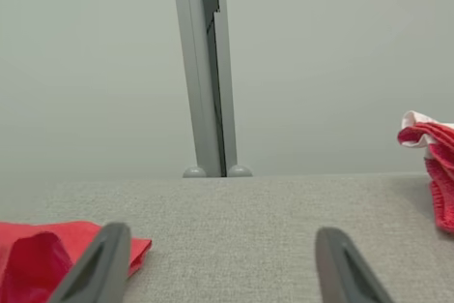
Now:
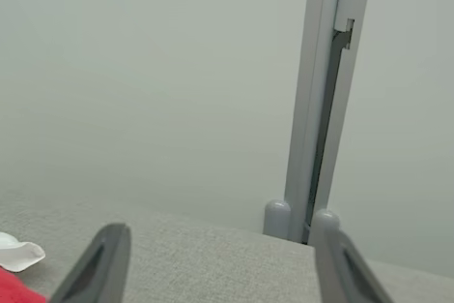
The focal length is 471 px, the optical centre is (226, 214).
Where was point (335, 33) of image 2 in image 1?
[204, 0]
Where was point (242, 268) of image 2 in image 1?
[156, 195]
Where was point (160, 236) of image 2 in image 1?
[78, 191]
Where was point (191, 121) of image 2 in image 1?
[94, 110]
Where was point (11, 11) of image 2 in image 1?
out of view
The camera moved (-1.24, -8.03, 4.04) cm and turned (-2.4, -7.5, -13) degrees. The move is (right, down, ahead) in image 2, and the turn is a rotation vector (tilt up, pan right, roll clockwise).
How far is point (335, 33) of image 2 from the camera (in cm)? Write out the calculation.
In image 1: (204, 0)
Lens distortion: small
Without the rotation = (204, 0) rotated by (2.4, 7.5, 13) degrees = (318, -19)
Shift in y = -19 − 33 = -52 px
Pixels from centre = -19 − 214 = -233 px
Depth = (focal length × move down − pixels from centre × move ahead) / shift = (471 × (-8.03) − (-233) × 4.04) / (-52) = (-3782.13 − (-941.32)) / (-52) = -2840.81 / (-52) = 54.6 cm
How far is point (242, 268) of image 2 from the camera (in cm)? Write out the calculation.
In image 1: (156, 195)
Lens distortion: small
Without the rotation = (156, 195) rotated by (2.4, 7.5, 13) degrees = (226, 167)
Shift in y = 167 − 268 = -101 px
Pixels from centre = 167 − 214 = -47 px
Depth = (focal length × move down − pixels from centre × move ahead) / shift = (471 × (-8.03) − (-47) × 4.04) / (-101) = (-3782.13 − (-189.88)) / (-101) = -3592.25 / (-101) = 35.6 cm
